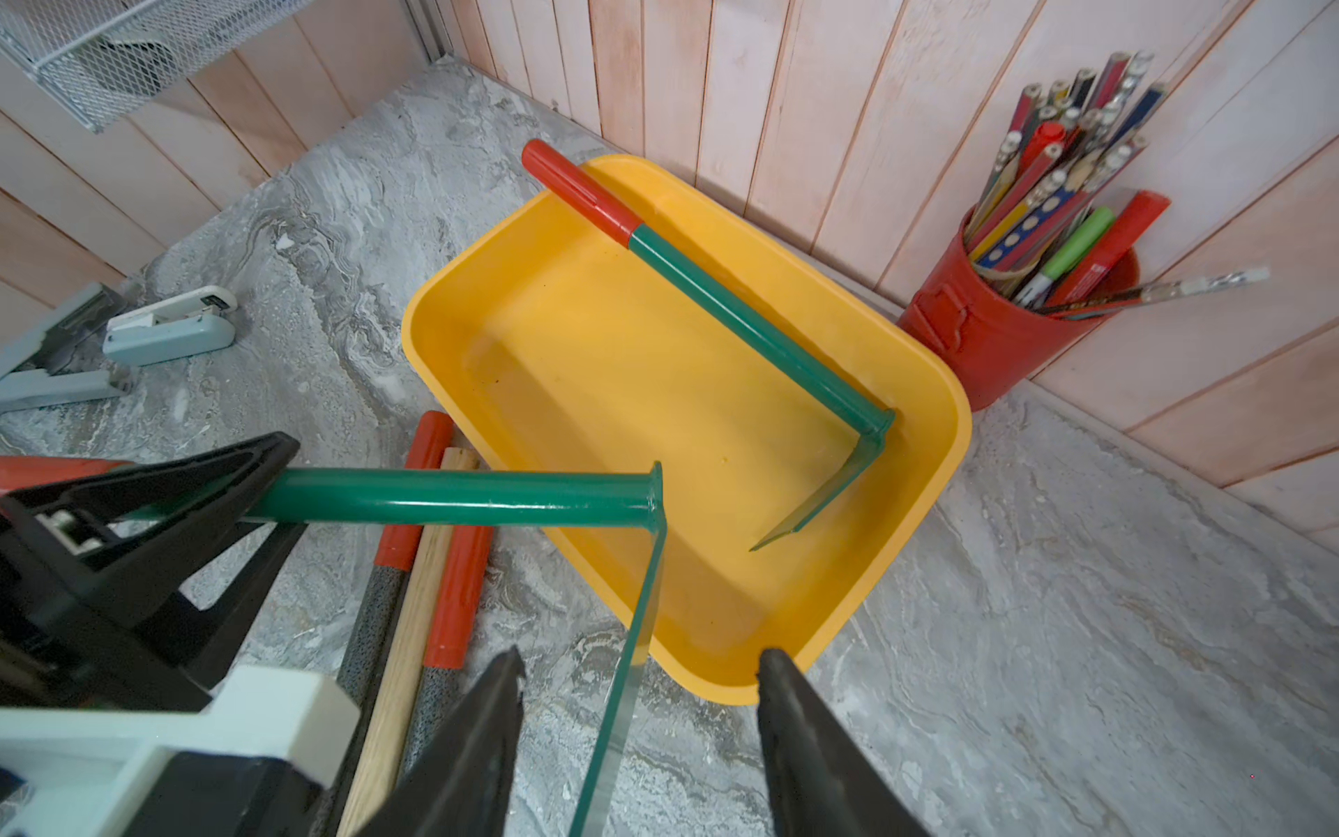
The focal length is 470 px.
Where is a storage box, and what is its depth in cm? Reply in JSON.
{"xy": [579, 363], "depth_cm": 40.8}
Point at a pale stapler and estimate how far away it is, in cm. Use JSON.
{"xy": [169, 330], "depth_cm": 42.3}
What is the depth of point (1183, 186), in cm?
25.7
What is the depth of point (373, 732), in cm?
28.9
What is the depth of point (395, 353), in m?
0.432
